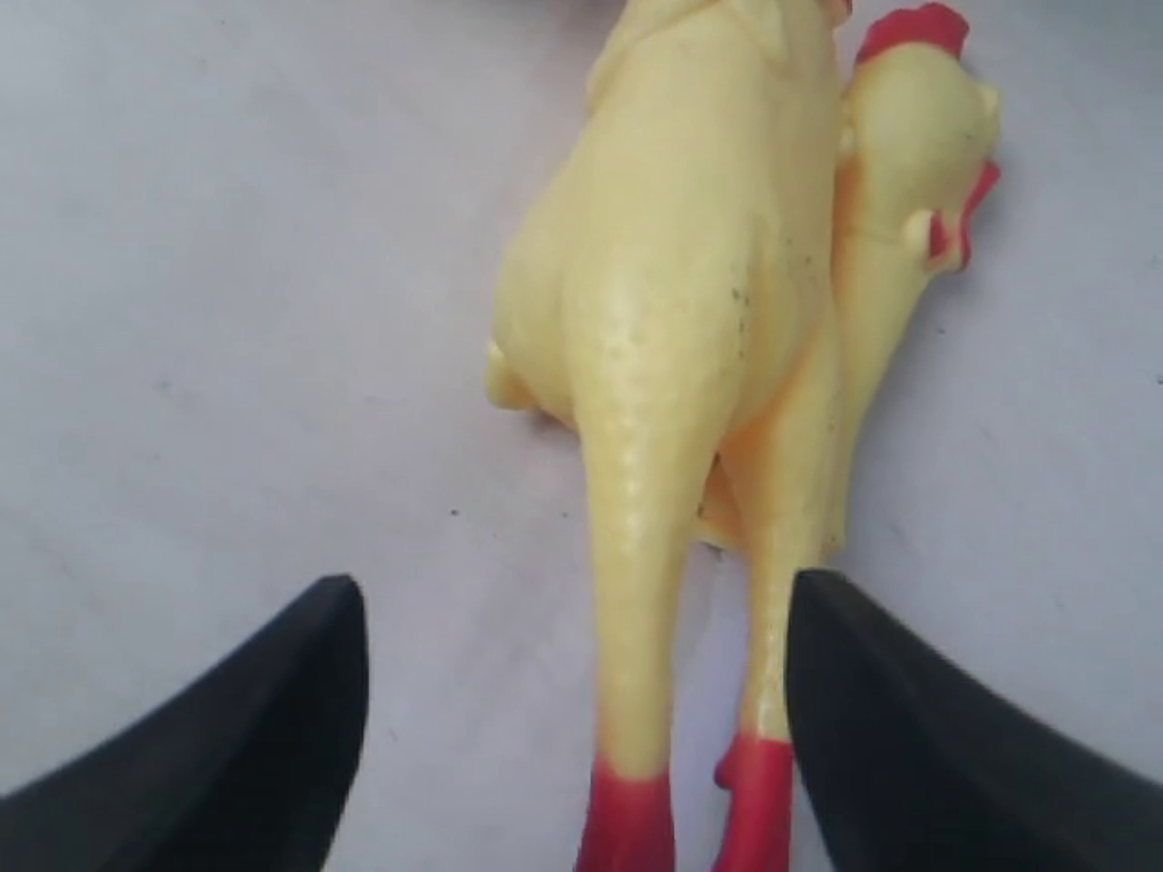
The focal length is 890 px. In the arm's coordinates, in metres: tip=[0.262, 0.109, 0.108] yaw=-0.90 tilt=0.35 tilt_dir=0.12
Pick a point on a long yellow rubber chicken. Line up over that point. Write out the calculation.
Long yellow rubber chicken: pixel (676, 318)
Where the gripper would land: (483, 484)
Offset right in the image ≈ 0.026 m
Offset up in the image ≈ 0.044 m
Image right, in the arm's axes = (cos(yaw), sin(yaw)) = (cos(-0.90), sin(-0.90)) = (0.622, -0.783)
Image up, in the arm's axes = (-sin(yaw), cos(yaw)) = (0.783, 0.622)
Move = offset right × image right + offset up × image up = 0.026 × (0.622, -0.783) + 0.044 × (0.783, 0.622) = (0.051, 0.007) m
Target = tip + move = (0.262, 0.109) + (0.051, 0.007) = (0.313, 0.116) m
Distance to move = √(0.051² + 0.007²) = 0.051 m
Lined up already (within 0.02 m)? 0.051 ≥ 0.02, so no
